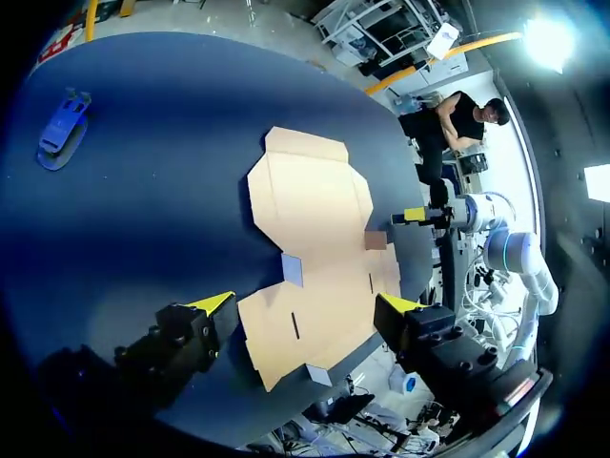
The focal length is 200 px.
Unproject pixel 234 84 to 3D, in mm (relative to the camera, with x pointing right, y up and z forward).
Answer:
(-112, 218, 245)

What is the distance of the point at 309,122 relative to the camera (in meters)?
0.334

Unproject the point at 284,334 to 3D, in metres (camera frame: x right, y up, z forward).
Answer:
(-0.030, -0.148, 0.241)

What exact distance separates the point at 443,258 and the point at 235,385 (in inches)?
55.01

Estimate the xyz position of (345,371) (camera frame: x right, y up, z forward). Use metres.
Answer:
(0.074, -0.283, 0.305)

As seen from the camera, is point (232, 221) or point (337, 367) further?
point (337, 367)

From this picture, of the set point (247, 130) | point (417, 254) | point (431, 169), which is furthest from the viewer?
point (431, 169)

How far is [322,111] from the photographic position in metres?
0.366

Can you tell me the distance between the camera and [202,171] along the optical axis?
20.7 cm

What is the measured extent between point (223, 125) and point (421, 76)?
14.263ft

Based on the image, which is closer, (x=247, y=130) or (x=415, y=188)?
(x=247, y=130)

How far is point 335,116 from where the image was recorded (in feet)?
1.276

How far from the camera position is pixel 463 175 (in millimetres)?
3108

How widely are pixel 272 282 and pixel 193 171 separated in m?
0.166

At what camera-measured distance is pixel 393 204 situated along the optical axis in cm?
49.2

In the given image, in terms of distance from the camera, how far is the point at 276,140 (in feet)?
0.917

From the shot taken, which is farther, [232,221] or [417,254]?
[417,254]

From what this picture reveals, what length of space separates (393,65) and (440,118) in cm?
251.5

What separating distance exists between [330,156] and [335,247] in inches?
6.48

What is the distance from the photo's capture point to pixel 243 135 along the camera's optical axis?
247mm

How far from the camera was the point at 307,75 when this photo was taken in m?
0.360

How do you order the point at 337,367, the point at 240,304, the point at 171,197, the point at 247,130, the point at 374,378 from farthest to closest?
1. the point at 374,378
2. the point at 337,367
3. the point at 247,130
4. the point at 240,304
5. the point at 171,197

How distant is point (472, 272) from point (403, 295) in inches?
152.15
